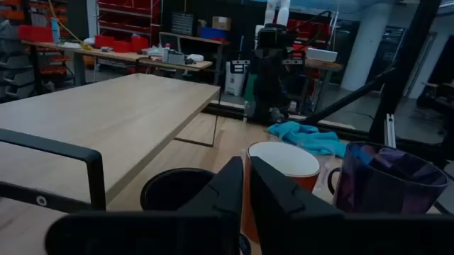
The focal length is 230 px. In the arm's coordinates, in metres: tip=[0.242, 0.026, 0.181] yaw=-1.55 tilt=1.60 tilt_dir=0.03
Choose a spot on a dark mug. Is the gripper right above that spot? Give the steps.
Dark mug: at (390, 183)
Where the gripper would land: below the image
Gap right in the image ≈ 0.150 m
Gap up in the image ≈ 0.091 m
Image right, in the arm's axes = (cos(yaw), sin(yaw)) = (cos(-1.55), sin(-1.55)) = (0.021, -1.000)
Image up, in the arm's axes = (-sin(yaw), cos(yaw)) = (1.000, 0.021)
Move = gap right · image right + gap up · image up = 0.150 · (0.021, -1.000) + 0.091 · (1.000, 0.021) = (0.094, -0.148) m
Target = tip + move = (0.242, 0.026) + (0.094, -0.148) = (0.336, -0.122) m
Distance to move = √(0.094² + (-0.148)²) = 0.175 m
Lined up (within 0.02 m)? 0.175 ≥ 0.02, so no
